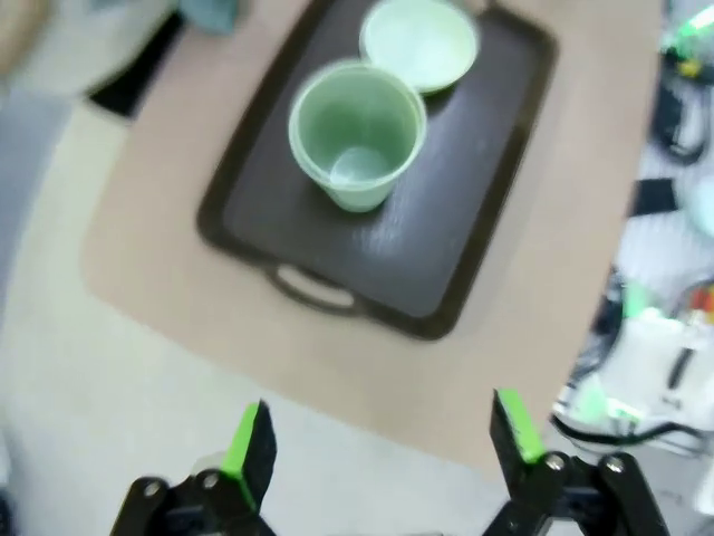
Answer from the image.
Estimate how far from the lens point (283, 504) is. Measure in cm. The camera is 116.4 centimeters from point (283, 504).
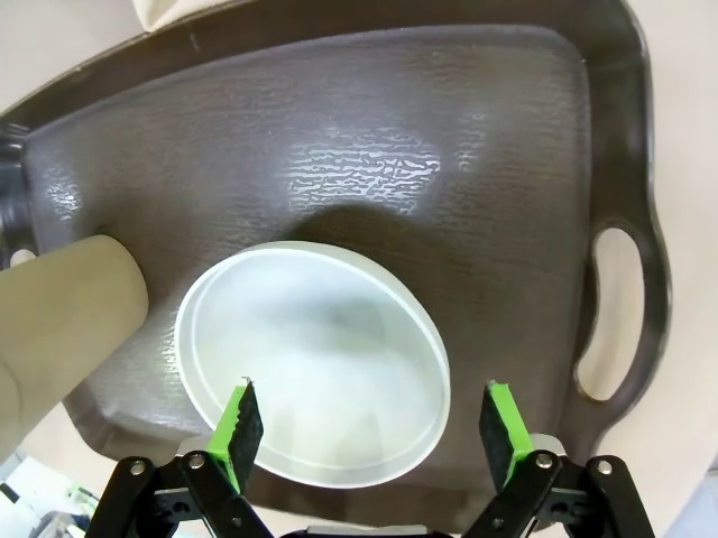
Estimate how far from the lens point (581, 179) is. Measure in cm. The camera is 15.0 centimeters from point (581, 179).
